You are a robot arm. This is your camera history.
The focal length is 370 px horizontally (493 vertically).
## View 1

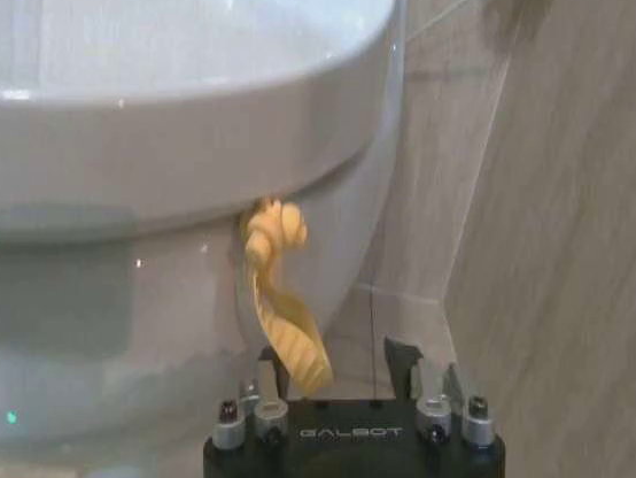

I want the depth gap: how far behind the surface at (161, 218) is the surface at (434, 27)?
Along the optical axis, the surface at (434, 27) is offset behind the surface at (161, 218) by 59.7 cm.
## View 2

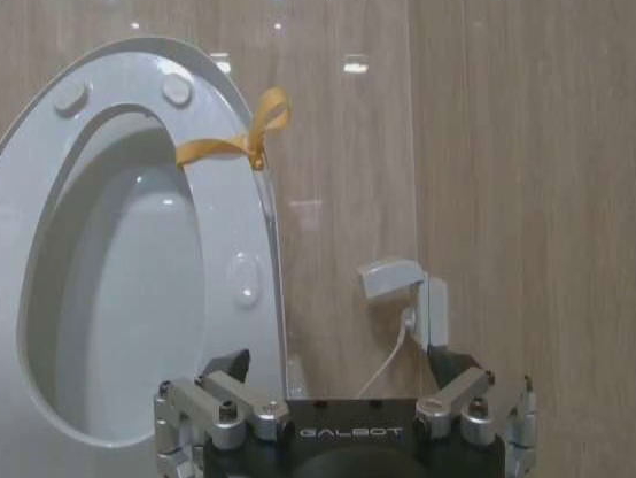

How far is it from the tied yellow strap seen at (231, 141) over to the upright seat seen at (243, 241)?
Going straight from the tied yellow strap seen at (231, 141) to the upright seat seen at (243, 241) covers 10.2 cm.
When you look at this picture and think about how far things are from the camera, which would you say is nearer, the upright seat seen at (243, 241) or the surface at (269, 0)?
In this photo, of the upright seat seen at (243, 241) and the surface at (269, 0), the one closer to the camera is the upright seat seen at (243, 241).
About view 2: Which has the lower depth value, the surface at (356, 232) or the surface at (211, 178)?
Looking at the surface at (356, 232) and the surface at (211, 178), the camera sits closer to the surface at (211, 178).
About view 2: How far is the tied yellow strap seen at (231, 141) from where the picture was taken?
The tied yellow strap seen at (231, 141) lies at roughly 45.6 cm from the camera.
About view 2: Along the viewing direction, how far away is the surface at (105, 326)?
The camera sees the surface at (105, 326) at a depth of 47.9 cm.
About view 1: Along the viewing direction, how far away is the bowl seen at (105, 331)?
The z-distance from the camera to the bowl seen at (105, 331) is 16.3 cm.
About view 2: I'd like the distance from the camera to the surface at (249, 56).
Judging by eye, the surface at (249, 56) is 79.3 cm from the camera.
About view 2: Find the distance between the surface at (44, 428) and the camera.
The depth of the surface at (44, 428) is 39.2 cm.
